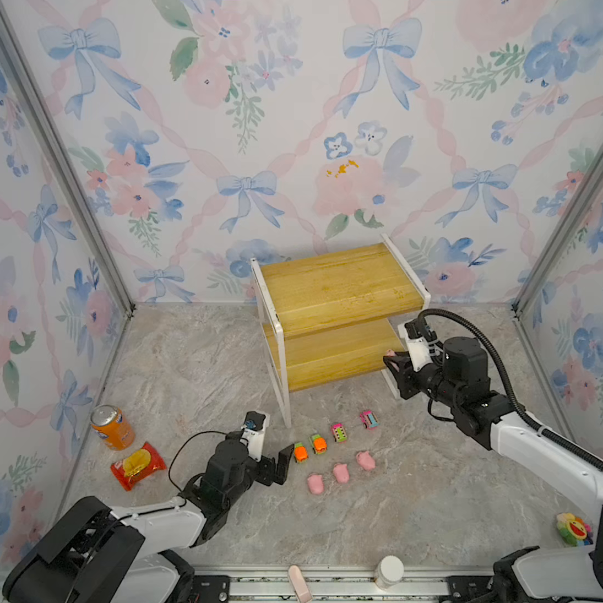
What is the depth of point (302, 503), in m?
0.870
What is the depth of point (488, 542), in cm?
82.1
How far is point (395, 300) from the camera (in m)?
0.775
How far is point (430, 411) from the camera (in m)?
0.764
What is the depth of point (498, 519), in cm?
84.9
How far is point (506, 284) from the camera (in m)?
1.203
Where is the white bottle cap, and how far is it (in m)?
(390, 571), 0.716 m
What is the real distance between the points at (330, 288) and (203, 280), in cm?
52.8
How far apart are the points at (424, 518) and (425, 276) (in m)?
0.657
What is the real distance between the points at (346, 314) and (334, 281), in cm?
9.0
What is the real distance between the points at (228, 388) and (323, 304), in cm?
40.2
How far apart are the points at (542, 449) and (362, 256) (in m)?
0.492
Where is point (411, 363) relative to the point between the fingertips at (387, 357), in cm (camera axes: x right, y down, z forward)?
2.1, 0.9, -10.3
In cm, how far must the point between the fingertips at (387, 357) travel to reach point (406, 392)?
11.0
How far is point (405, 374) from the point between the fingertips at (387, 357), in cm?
11.3
